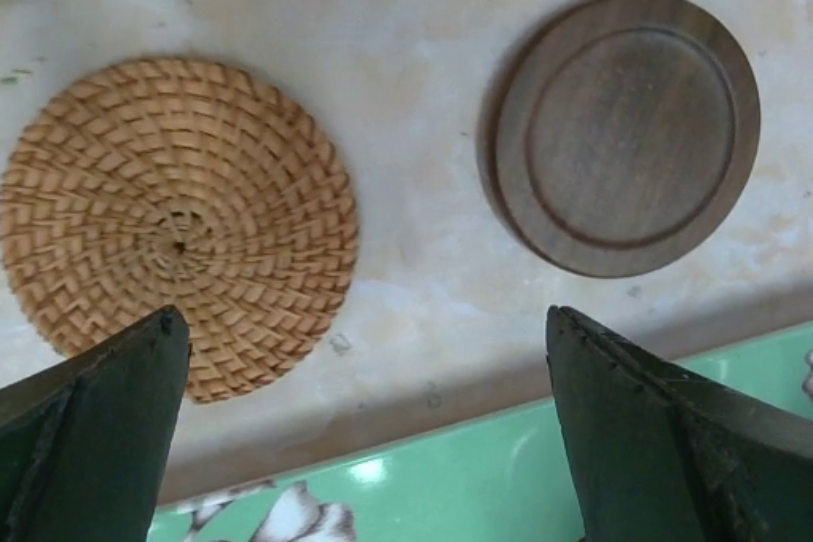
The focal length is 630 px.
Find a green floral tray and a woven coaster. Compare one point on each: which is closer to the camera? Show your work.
Green floral tray: at (435, 530), depth ≈ 22.5 cm
Woven coaster: at (169, 180), depth ≈ 18.6 cm
Depths: 18.6 < 22.5
Closer: woven coaster
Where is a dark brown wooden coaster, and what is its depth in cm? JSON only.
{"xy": [627, 136], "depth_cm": 19.5}
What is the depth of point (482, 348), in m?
0.214
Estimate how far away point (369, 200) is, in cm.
19.8
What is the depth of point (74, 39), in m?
0.177
